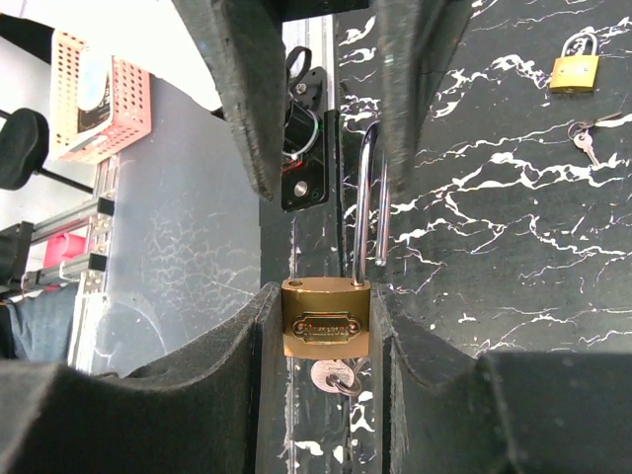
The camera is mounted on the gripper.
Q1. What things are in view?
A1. Two brass padlocks, keys, a black marbled surface, a pink basket, a grey panel and black gripper fingers are in view.

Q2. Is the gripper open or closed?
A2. Closed on a padlock

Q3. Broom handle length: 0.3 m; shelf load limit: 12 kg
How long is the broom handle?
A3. The broom handle is 0.3 m long.

Q4. Seen from the camera, which is farther off, the surface at [96, 284] or the surface at [462, 177]?
A4. Looks like the surface at [96, 284].

Q5. what depth is the padlock at [326, 319] at
A5. I'd estimate 14.4 centimetres.

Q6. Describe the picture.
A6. A black gripper holds a brass padlock with a long shackle over a black marbled surface, with another padlock and keys lying nearby.

